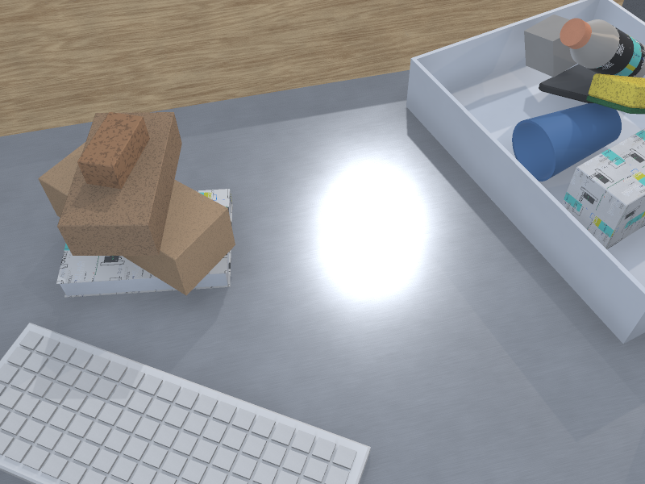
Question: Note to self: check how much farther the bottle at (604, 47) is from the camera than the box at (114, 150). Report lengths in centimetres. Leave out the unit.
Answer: 12.9

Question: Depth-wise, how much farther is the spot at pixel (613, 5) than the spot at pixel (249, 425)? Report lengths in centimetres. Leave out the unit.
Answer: 28.9

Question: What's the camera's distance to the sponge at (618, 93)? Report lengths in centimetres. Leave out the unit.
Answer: 70.5

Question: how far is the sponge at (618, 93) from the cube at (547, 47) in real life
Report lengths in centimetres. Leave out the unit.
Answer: 12.5

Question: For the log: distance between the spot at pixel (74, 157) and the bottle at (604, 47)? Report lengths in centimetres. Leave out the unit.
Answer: 58.5

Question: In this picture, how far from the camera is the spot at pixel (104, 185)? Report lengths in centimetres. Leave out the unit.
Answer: 60.2

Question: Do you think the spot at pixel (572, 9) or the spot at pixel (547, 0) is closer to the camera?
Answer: spot at pixel (572, 9)

